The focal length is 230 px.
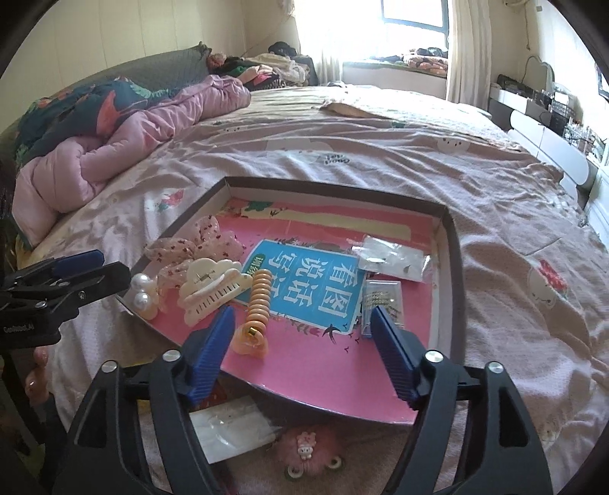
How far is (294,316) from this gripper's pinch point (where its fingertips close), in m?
0.067

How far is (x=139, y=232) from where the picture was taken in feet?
0.995

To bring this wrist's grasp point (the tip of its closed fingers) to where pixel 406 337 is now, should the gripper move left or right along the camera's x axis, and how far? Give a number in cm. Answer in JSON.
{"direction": "right", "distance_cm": 4.1}

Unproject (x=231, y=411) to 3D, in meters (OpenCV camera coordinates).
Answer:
(-0.048, 0.109, 0.126)

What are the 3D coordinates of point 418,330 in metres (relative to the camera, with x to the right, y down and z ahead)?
(0.097, 0.068, 0.171)

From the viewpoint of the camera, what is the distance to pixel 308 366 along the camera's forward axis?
162 millimetres

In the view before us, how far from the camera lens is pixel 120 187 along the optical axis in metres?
0.478

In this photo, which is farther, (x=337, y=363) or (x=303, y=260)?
(x=303, y=260)

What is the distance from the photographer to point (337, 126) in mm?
518

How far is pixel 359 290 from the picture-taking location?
204 mm

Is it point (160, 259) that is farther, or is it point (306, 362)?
point (160, 259)

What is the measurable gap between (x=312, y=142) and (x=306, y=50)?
250.6cm

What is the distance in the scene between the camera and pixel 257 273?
0.707ft

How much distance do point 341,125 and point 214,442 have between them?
622 millimetres

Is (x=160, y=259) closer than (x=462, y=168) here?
Yes

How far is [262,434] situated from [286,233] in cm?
20.8

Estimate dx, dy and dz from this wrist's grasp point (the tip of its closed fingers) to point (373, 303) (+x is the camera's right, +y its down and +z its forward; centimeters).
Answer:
(5.3, 0.4, 4.0)

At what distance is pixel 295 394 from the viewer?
0.147 metres

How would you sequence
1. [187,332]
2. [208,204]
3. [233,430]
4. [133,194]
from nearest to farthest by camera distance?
[233,430] → [187,332] → [208,204] → [133,194]

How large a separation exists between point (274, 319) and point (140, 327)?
141 mm

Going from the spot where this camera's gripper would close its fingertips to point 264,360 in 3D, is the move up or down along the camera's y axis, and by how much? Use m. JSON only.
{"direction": "down", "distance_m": 0.050}

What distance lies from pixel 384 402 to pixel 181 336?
0.180 m

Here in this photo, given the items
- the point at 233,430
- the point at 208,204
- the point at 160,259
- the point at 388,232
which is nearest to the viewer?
the point at 233,430

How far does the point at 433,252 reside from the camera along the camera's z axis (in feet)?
0.750

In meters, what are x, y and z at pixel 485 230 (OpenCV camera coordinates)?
(0.220, -0.024, 0.216)

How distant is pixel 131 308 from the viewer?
17.9 cm

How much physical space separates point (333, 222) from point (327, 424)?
21.3 centimetres
